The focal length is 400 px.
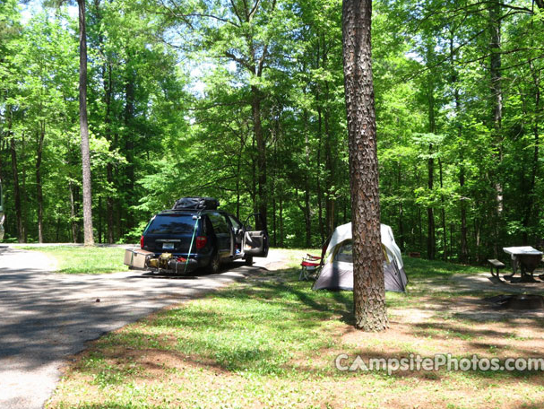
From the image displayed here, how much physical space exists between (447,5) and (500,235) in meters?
9.29

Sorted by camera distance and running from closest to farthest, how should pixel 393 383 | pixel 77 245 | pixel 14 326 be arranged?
1. pixel 393 383
2. pixel 14 326
3. pixel 77 245

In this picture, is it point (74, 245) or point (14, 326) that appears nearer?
point (14, 326)

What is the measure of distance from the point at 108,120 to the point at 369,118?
90.9ft

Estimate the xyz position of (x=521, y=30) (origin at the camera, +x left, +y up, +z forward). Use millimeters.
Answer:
(-6976, 4856, 11056)

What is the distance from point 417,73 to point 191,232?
7.47 meters

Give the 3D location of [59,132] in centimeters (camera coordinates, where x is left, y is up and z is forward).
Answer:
(1311, 446, 2475)

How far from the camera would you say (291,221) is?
1270 inches

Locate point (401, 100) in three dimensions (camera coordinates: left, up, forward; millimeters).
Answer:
(-7838, 6299, 23923)

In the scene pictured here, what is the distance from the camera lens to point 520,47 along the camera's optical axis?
9983 millimetres

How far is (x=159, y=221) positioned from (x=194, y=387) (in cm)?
742

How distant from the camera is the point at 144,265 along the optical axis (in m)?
10.0

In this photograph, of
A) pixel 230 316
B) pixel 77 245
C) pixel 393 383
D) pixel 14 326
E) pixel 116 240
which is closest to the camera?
pixel 393 383

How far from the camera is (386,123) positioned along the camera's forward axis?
2405cm

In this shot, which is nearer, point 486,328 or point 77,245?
point 486,328

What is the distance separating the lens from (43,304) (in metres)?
6.83

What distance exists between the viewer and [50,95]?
2464 centimetres

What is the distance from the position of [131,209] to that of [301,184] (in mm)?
14671

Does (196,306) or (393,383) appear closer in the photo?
(393,383)

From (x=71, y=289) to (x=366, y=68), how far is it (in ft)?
23.6

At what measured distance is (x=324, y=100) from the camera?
863 inches

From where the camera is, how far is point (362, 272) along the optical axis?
5.70 meters

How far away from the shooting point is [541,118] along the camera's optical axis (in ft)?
33.5
